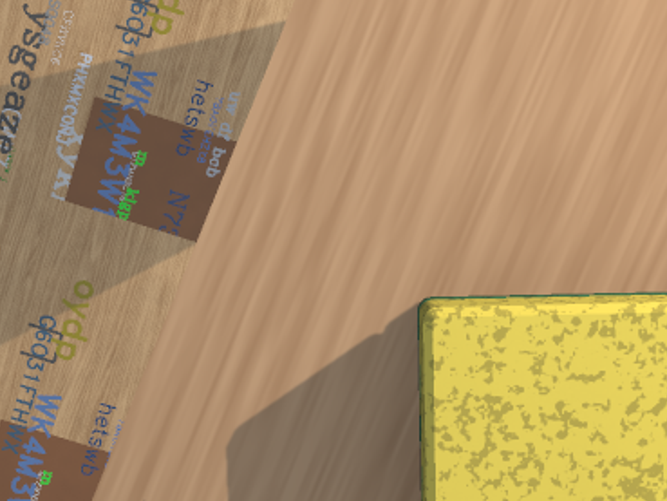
Report the depth value at the spot at x=503, y=113.
Answer:
about 22.0 centimetres
Quick one: depth of the sponge at x=648, y=442?
Answer:
about 19.3 centimetres
Based on this photo, what's the distance between the sponge at x=648, y=442 and the spot at x=183, y=122?
Answer:
about 80.9 centimetres
For my depth test, please say which of the spot at x=183, y=122 and the spot at x=179, y=478 is the farther object.
Answer:
the spot at x=183, y=122
how far away is the spot at x=463, y=357 from the spot at x=179, y=478
Answer:
about 8.1 centimetres
Compute the norm of the vector from the spot at x=398, y=313 to the spot at x=503, y=113.
Answer:
about 5.5 centimetres
